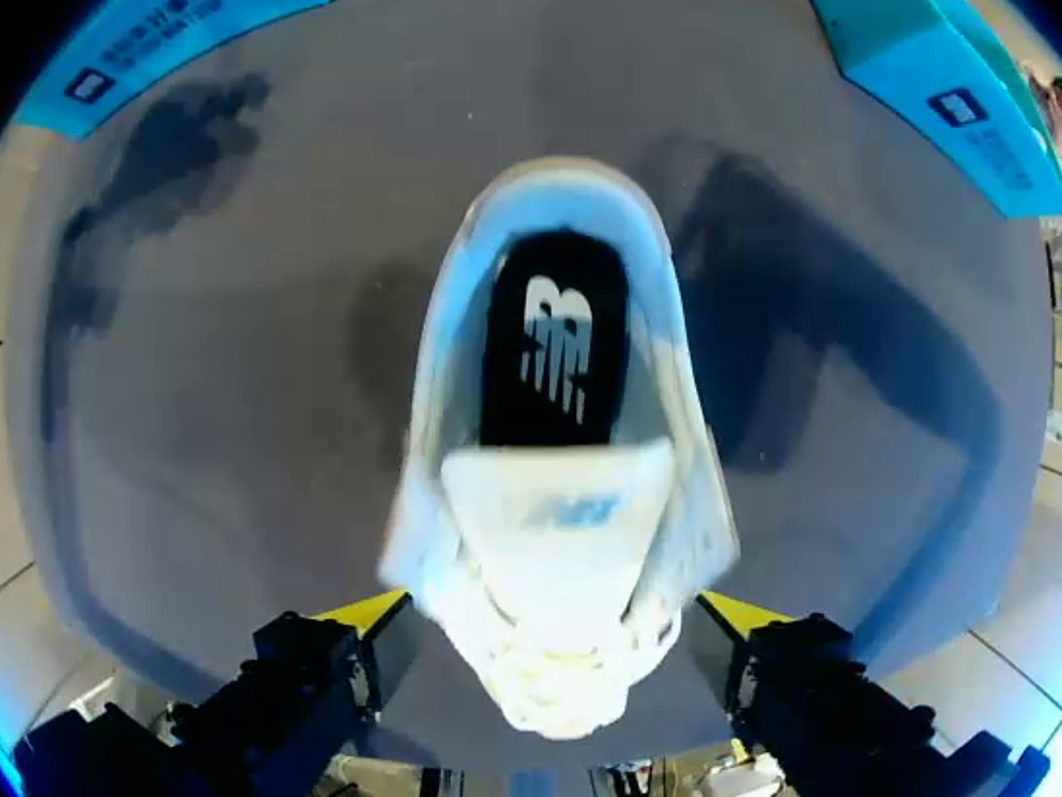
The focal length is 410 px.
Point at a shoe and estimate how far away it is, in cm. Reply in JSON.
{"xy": [577, 368], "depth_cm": 16.3}
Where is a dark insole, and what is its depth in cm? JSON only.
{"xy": [556, 335], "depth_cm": 16.0}
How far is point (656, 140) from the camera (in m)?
0.177
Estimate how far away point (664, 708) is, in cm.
27.9
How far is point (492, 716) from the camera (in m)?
0.262
